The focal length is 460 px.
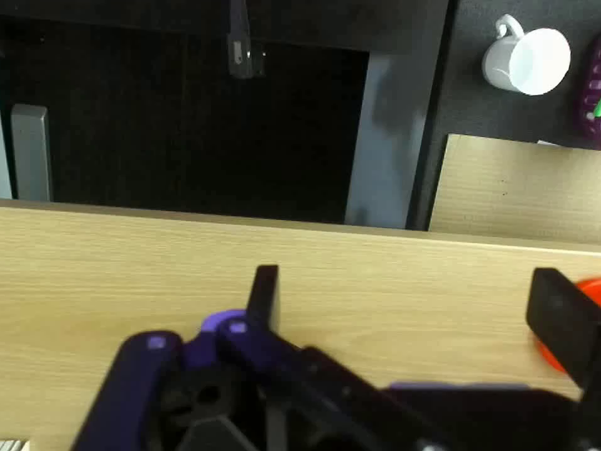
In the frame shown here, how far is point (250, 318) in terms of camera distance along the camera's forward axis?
0.12 m

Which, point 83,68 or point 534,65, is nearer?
point 534,65

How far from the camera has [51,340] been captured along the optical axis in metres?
0.52

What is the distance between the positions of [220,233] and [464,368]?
347mm

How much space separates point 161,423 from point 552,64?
590mm

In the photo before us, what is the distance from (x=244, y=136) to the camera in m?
1.22

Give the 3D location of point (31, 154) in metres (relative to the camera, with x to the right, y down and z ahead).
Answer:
(-0.668, -0.178, 1.183)

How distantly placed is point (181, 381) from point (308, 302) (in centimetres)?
42.1

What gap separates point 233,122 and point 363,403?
1.18 metres

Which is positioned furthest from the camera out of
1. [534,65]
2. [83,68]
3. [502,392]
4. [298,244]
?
[83,68]

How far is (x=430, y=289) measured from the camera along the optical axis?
1.735 feet

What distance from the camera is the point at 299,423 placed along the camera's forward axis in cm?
9.5

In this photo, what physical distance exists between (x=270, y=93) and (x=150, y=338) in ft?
3.74

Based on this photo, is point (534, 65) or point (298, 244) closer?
point (298, 244)

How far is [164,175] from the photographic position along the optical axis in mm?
1250

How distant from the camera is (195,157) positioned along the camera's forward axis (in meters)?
1.24

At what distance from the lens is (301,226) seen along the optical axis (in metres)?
0.50

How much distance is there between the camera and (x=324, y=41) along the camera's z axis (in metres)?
0.43

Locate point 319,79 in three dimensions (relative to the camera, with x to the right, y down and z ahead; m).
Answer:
(0.049, -0.375, 1.183)

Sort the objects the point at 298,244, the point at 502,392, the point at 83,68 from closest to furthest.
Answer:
the point at 502,392
the point at 298,244
the point at 83,68

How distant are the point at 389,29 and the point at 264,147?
0.82 metres

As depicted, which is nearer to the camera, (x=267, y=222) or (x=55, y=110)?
(x=267, y=222)

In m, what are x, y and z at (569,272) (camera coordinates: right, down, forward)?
(0.319, 0.056, 0.533)
